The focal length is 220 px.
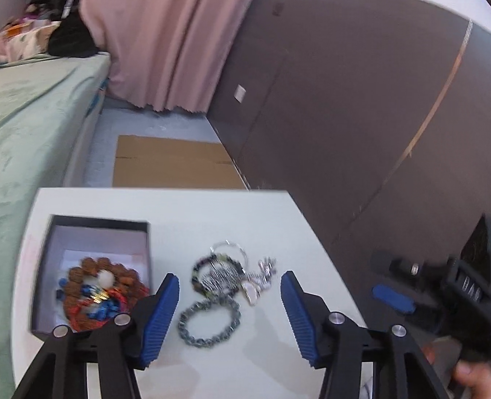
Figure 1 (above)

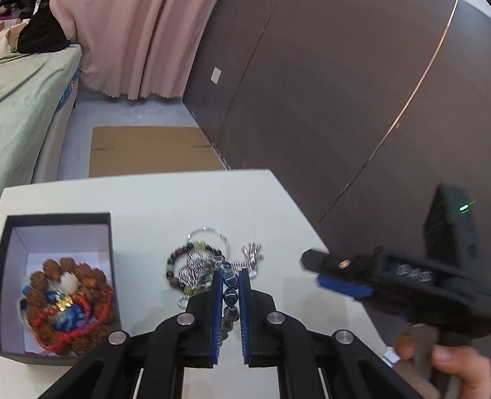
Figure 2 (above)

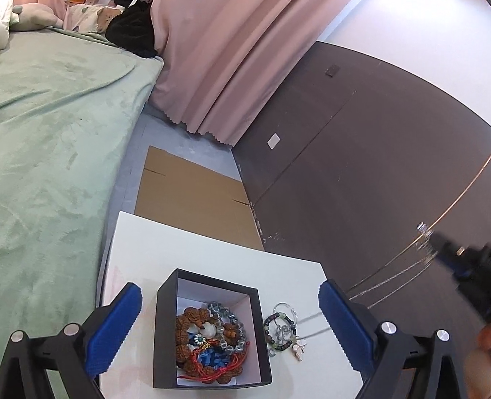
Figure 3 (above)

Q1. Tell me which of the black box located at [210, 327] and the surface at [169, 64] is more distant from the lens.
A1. the surface at [169, 64]

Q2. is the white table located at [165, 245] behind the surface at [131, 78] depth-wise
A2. no

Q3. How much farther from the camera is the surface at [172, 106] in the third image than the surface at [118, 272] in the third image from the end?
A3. 50.8 in

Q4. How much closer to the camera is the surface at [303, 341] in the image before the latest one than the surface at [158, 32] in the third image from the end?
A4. 39.2 in

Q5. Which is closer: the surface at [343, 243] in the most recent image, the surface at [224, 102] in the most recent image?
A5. the surface at [343, 243] in the most recent image

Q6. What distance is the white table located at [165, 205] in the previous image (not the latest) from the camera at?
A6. 10.5 in

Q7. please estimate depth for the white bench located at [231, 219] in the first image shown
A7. 13.3 in

